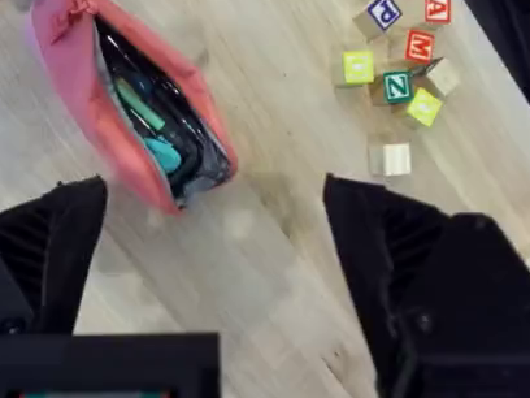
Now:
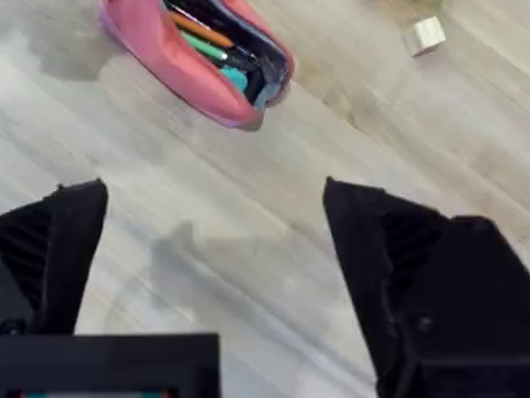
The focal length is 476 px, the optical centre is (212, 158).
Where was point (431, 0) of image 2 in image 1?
[410, 120]
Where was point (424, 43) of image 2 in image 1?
[387, 168]
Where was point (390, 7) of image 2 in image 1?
[365, 113]
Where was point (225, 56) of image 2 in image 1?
[162, 126]
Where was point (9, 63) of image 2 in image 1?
out of view
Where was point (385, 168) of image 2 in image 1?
[304, 289]
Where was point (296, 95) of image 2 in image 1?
[234, 184]
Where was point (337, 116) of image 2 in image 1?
[271, 219]
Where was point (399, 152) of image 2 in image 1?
[324, 275]
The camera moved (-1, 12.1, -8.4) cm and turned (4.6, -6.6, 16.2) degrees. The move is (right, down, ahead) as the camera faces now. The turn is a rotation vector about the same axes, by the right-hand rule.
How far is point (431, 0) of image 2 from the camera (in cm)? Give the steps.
Same point in image 1: (410, 120)
Lens distortion: small
Corrected for the turn = (410, 120) rotated by (-4.6, 6.6, -16.2) degrees = (461, 93)
Shift in y = 93 - 0 = 93 px
Pixels from centre = 93 - 158 = -65 px
Depth = (focal length × move down - pixels from centre × move ahead) / shift = (476 × 12.1 - (-65) × (-8.4)) / 93 = (5759.6 - 546) / 93 = 5213.6 / 93 = 56.1 cm
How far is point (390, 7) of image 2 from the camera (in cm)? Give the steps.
Same point in image 1: (365, 113)
Lens distortion: small
Corrected for the turn = (365, 113) rotated by (-4.6, 6.6, -16.2) degrees = (412, 100)
Shift in y = 100 - 7 = 93 px
Pixels from centre = 100 - 158 = -58 px
Depth = (focal length × move down - pixels from centre × move ahead) / shift = (476 × 12.1 - (-58) × (-8.4)) / 93 = (5759.6 - 487.2) / 93 = 5272.4 / 93 = 56.7 cm
